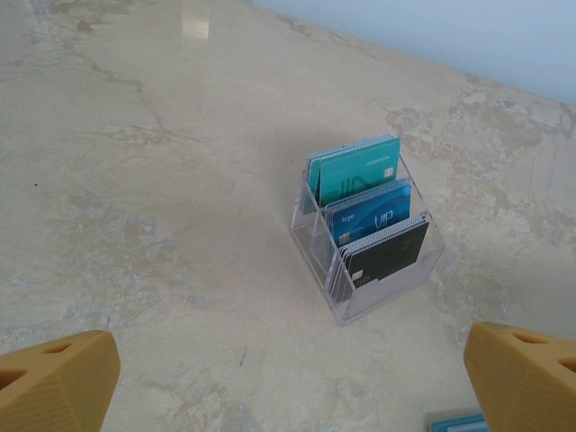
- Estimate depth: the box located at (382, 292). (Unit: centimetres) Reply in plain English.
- It's about 28.8 centimeters away.
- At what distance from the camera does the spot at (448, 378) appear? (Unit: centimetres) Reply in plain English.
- That's 29.3 centimeters.
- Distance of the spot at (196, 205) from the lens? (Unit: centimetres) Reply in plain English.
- 31.1 centimeters.
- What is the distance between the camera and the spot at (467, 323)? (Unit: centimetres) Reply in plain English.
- It's 32.2 centimeters away.
